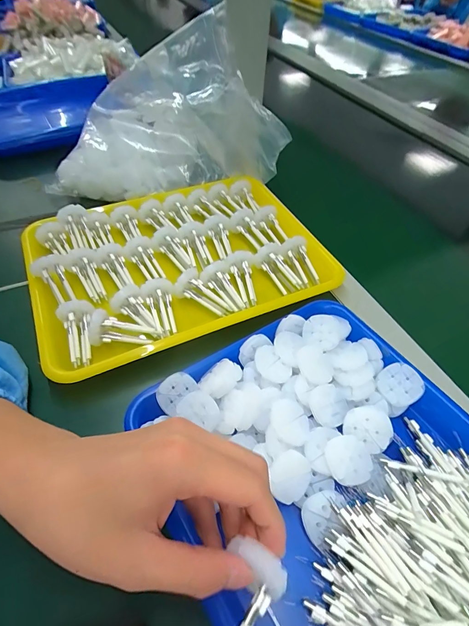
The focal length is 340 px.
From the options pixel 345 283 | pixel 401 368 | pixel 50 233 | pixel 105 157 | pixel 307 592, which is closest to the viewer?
pixel 307 592

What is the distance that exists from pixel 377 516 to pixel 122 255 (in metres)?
0.36

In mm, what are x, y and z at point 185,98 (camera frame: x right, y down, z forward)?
(-63, -274, 440)

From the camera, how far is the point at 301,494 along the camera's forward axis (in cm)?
25.0

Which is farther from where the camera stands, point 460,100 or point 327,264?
point 460,100

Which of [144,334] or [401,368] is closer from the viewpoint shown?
[401,368]

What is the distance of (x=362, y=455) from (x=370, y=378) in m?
0.07

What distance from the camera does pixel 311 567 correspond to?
23.3cm

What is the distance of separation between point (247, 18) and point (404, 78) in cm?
106.5

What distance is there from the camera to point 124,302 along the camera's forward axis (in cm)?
36.1

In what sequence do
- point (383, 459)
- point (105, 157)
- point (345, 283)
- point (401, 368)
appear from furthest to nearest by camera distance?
point (105, 157) → point (345, 283) → point (401, 368) → point (383, 459)

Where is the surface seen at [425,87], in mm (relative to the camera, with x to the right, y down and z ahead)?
(677, -799, 1238)

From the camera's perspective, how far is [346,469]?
0.839 ft

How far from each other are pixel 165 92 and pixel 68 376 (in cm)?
49.0

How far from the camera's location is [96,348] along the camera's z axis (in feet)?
1.12

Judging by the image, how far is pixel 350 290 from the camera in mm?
385

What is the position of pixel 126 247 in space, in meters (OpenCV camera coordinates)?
(-0.129, -0.077, 0.408)

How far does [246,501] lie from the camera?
170 millimetres

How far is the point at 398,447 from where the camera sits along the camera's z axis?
0.28m

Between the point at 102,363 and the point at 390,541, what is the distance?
0.26 meters

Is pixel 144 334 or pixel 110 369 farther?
pixel 144 334

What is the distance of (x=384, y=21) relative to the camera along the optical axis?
147.8 cm

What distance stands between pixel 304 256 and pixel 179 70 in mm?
305
